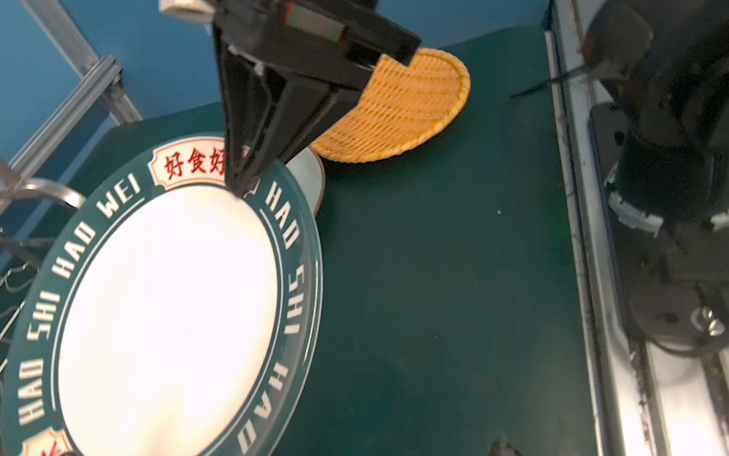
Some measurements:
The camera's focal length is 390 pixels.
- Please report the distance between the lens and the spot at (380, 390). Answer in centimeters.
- 27.6 cm
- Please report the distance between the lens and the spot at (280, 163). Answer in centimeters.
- 18.2 cm
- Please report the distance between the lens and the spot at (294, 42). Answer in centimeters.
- 13.8 cm
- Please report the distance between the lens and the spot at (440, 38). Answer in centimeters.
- 56.1 cm
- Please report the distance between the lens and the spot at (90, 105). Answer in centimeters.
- 58.5 cm
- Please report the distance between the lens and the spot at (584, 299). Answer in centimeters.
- 29.4 cm
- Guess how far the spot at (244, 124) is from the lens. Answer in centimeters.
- 17.7 cm
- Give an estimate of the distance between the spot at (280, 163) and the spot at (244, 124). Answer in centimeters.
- 2.4 cm
